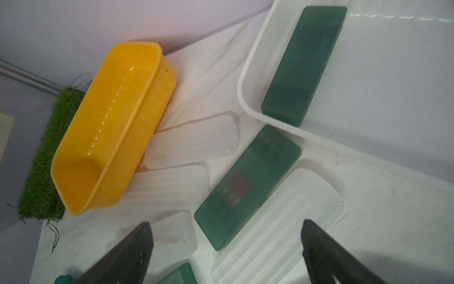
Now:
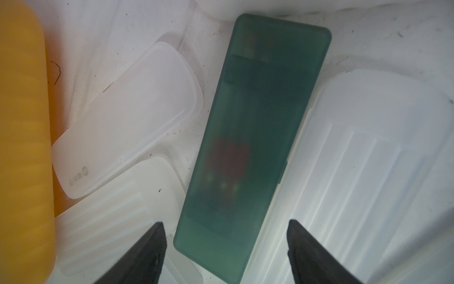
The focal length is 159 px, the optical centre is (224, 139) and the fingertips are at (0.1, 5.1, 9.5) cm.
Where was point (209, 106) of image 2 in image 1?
[240, 154]
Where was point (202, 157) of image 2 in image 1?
[225, 177]
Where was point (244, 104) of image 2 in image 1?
[255, 161]
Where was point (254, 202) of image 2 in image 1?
[244, 212]
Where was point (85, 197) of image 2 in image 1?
[155, 170]
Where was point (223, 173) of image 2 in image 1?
[233, 191]
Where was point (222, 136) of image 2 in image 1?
[239, 172]
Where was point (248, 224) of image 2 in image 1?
[236, 220]
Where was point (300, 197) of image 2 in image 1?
[266, 219]
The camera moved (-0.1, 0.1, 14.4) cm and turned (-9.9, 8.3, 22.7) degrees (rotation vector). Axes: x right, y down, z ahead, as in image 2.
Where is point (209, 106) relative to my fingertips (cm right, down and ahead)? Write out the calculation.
Match in image 1: (240, 154)
Lens distortion: small, but non-square pixels can throw off triangulation
Depth by eye ≈ 15.6 cm
Right of the camera ≈ -1.4 cm
Down from the camera ≈ -3.0 cm
Offset = (right, down, depth) - fingertips = (-1.4, -3.0, 15.6) - (0.1, 5.1, 9.5) = (-1.5, -8.1, 6.1) cm
Would closing now pinch that exact spot? no
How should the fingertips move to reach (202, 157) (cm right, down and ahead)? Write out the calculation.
Match in image 1: (225, 177)
Lens distortion: small, but non-square pixels can throw off triangulation
Depth by eye ≈ 14.3 cm
Right of the camera = (x - centre x) * depth / focal length = (202 - 224) * 14.3 / 159 = -2.0 cm
Down from the camera = (y - centre y) * depth / focal length = (157 - 139) * 14.3 / 159 = 1.6 cm
Offset = (right, down, depth) - fingertips = (-2.0, 1.6, 14.3) - (0.1, 5.1, 9.5) = (-2.1, -3.5, 4.8) cm
Would closing now pinch that exact spot? no
